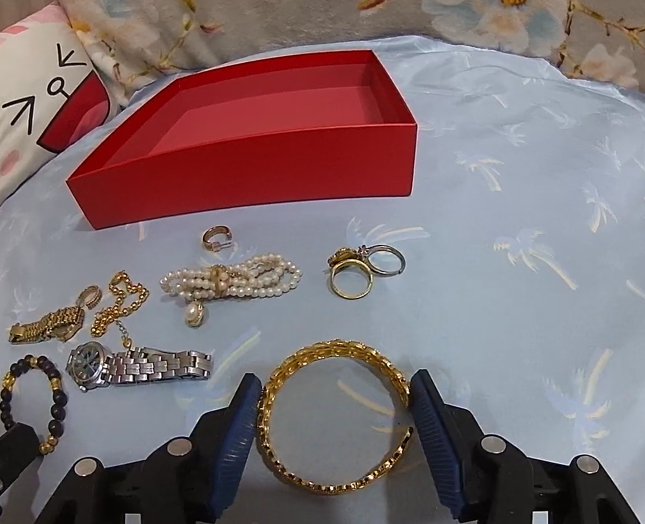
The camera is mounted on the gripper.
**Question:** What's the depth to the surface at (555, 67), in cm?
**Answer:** 37.9 centimetres

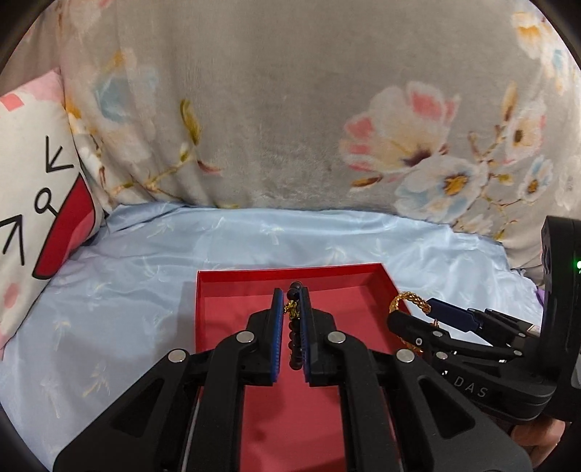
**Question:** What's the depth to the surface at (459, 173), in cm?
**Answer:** 32.4 centimetres

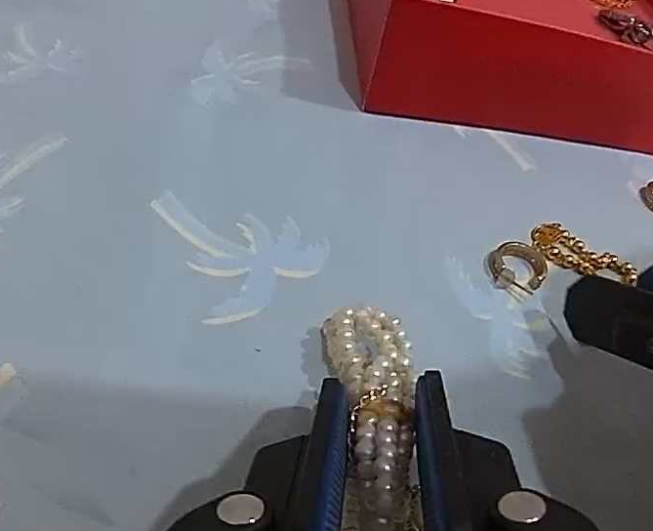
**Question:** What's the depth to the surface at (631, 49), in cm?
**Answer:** 19.0 centimetres

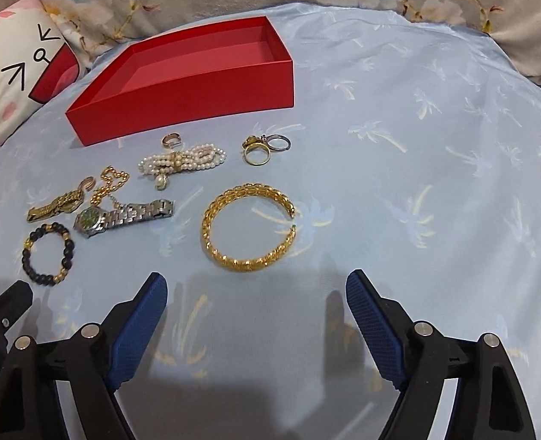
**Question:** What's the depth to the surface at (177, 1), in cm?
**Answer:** 39.5 centimetres

